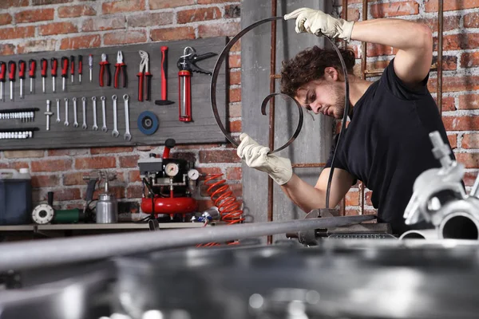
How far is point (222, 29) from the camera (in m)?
2.807
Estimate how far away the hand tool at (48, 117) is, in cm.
307.4
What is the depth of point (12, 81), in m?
3.148
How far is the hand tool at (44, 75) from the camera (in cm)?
309.0
